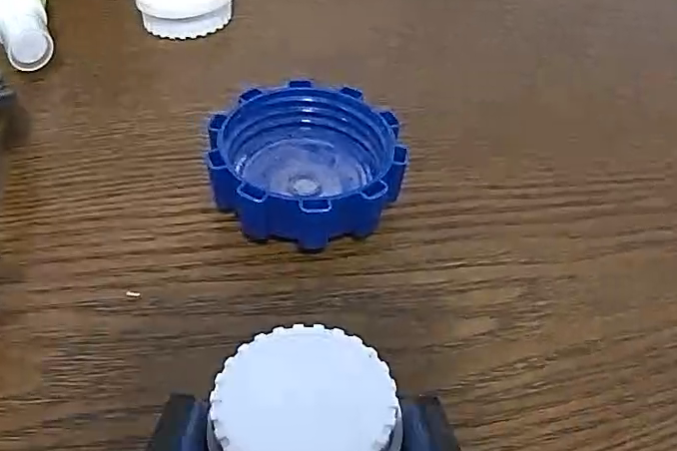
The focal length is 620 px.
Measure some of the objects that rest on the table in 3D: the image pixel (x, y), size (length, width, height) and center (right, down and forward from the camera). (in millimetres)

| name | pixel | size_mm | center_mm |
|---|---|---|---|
| blue plastic cap | [303, 162] | [50, 47, 22] | [-9, -13, 165] |

